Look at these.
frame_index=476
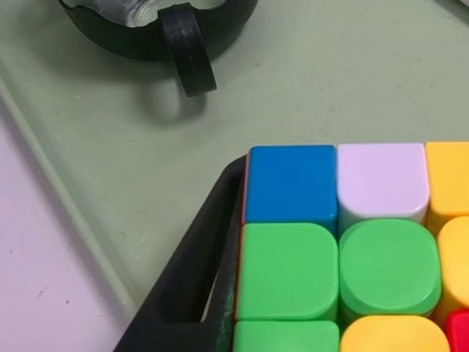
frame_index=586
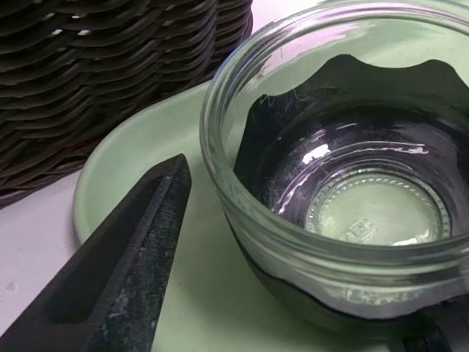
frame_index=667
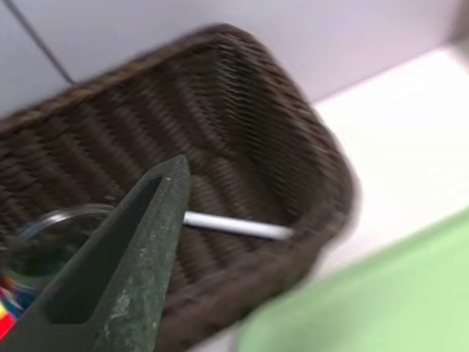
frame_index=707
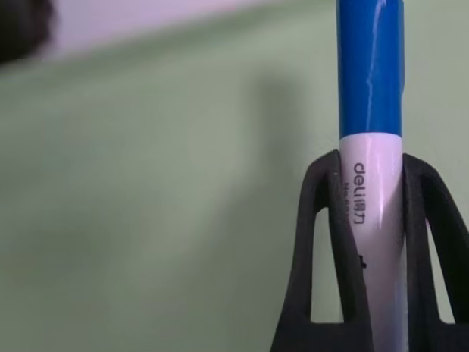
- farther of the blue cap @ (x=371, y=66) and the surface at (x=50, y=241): the surface at (x=50, y=241)
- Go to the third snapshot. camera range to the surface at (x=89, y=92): 35.0 cm
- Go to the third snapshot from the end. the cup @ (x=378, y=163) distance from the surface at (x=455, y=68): 3.7 cm
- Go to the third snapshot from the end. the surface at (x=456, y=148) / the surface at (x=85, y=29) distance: 9.9 cm
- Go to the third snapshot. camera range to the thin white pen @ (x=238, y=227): 35.6 cm
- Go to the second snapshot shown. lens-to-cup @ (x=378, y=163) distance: 14.3 cm
